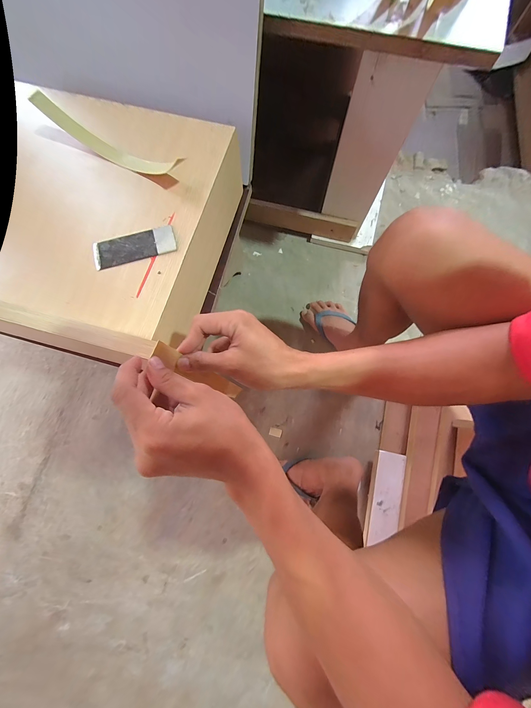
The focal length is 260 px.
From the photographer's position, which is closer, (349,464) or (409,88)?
(409,88)

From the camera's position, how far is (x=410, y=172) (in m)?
0.878

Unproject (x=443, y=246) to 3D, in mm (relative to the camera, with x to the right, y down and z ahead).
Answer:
(183, -111, 264)

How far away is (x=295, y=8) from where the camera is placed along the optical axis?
1.144 ft

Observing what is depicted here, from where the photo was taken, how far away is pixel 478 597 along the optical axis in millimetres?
261

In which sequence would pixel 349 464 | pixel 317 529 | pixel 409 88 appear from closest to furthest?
pixel 317 529
pixel 409 88
pixel 349 464

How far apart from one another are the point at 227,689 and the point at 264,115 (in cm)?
153.5

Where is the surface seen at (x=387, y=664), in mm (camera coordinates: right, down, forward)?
(83, 211, 174)

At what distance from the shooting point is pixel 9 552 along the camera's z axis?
2.280ft

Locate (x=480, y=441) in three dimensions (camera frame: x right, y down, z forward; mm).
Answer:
(309, 126, 369)

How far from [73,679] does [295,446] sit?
2.594 ft

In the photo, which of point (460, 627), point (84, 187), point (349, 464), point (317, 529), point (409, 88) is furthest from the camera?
point (349, 464)

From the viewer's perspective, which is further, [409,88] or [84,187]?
[409,88]

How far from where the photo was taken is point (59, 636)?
0.646 metres

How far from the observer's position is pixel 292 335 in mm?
762

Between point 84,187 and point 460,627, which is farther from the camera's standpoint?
point 84,187

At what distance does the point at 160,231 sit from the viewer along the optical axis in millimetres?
329

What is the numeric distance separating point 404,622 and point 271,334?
0.872 ft

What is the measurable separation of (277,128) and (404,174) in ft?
1.490

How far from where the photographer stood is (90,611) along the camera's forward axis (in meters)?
0.656

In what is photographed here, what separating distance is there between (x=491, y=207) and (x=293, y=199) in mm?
654

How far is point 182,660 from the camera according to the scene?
643 mm

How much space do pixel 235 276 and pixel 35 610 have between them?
1035 millimetres
